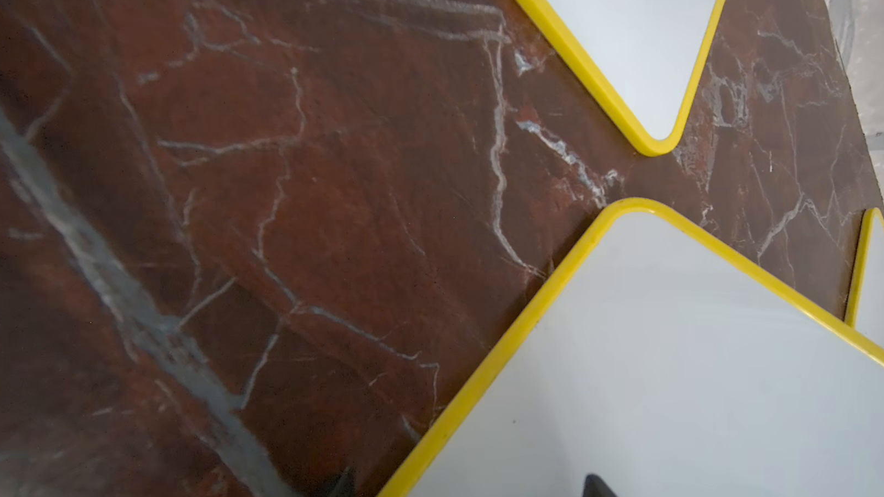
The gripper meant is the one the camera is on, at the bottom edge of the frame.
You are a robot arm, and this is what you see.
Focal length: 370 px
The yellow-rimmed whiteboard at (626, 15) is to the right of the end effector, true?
yes
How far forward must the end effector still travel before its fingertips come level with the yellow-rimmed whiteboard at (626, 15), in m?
0.119 m in the pointing direction.
